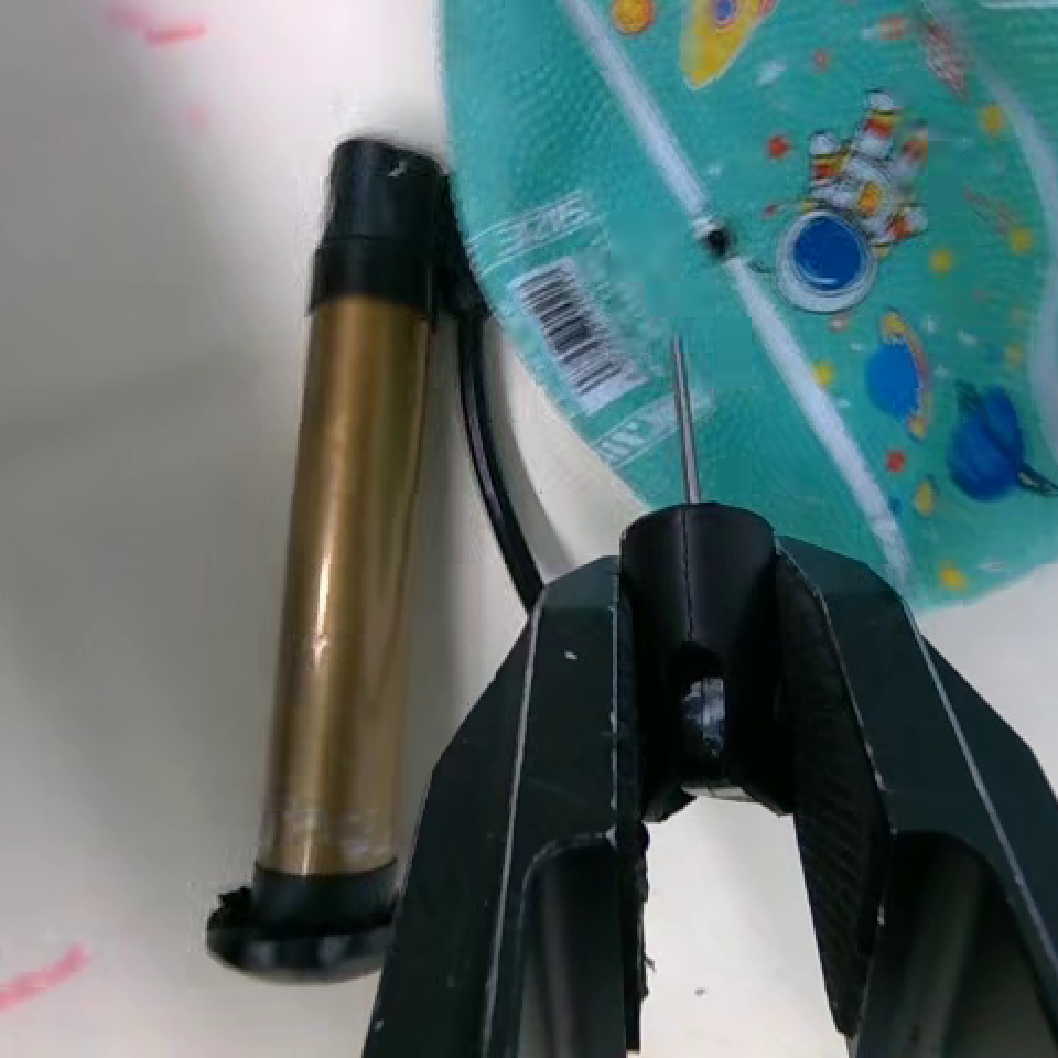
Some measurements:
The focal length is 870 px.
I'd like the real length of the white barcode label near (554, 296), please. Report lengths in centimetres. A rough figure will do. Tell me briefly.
The real-world length of the white barcode label near (554, 296) comes to approximately 3 cm.
